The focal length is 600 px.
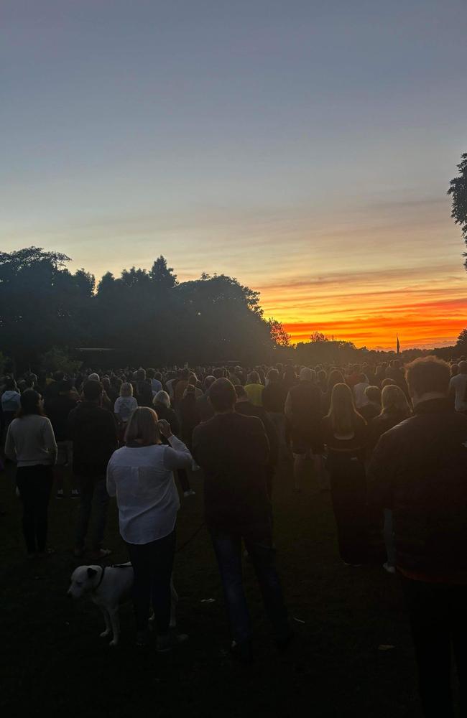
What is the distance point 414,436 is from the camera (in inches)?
123

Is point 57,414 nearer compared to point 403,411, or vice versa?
point 403,411

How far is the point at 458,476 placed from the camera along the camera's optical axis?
305cm

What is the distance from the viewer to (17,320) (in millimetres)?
65938

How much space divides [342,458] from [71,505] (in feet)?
18.5

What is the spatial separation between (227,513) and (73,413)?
3.76 metres

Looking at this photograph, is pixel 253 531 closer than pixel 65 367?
Yes

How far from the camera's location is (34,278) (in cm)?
6825

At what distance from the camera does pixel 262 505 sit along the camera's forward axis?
4773mm

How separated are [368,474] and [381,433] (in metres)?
3.52

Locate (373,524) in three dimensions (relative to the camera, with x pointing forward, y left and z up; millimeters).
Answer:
(7191, -1678, -1979)

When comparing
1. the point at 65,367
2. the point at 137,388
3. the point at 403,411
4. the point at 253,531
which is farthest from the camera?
the point at 65,367

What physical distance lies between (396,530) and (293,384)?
36.8 feet

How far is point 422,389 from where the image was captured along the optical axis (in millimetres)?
3236

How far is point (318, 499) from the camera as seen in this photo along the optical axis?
10.1 meters

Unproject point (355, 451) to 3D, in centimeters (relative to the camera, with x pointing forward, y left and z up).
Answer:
(697, -142, -108)

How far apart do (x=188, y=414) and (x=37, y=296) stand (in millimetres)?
58421

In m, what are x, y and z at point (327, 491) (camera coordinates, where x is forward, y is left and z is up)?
(10.57, -1.65, -2.33)

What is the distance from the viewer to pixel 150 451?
4.87m

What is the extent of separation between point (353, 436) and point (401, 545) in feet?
12.5

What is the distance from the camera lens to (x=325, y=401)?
12.6m

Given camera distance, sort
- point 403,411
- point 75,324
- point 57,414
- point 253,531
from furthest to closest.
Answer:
point 75,324 > point 57,414 > point 403,411 > point 253,531
